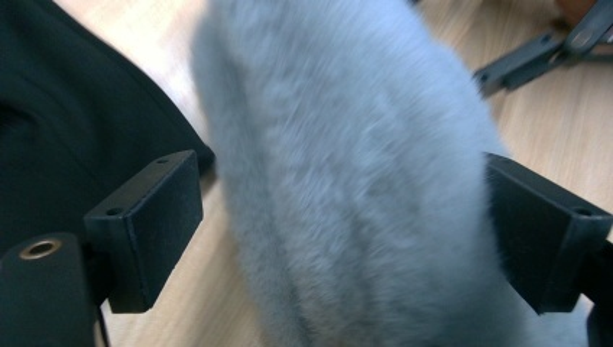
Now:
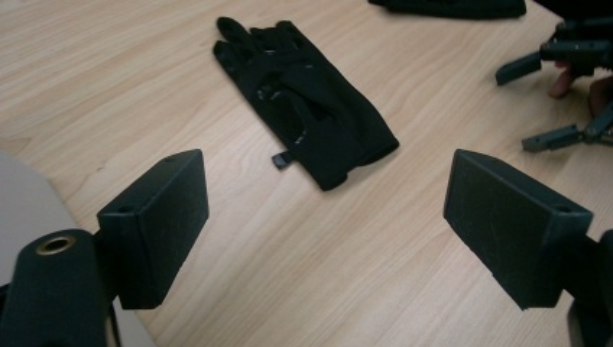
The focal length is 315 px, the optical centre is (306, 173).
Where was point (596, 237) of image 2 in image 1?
hidden
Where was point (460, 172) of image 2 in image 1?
on the gripper
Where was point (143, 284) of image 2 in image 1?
on the gripper
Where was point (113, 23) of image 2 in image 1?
out of view
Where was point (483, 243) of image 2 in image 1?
on the gripper
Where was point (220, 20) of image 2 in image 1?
out of view
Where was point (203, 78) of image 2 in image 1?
out of view
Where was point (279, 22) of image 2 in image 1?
out of view
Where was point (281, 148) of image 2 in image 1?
out of view
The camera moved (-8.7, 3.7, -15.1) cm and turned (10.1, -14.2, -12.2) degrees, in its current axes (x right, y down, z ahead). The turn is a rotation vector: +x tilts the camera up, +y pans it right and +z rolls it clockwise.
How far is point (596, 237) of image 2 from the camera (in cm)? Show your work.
Match in image 1: hidden, so can't triangulate
Estimated depth ≈ 26.9 cm
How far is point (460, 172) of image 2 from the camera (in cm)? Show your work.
Match in image 1: it moves with the camera, so can't triangulate
Estimated depth ≈ 9.5 cm
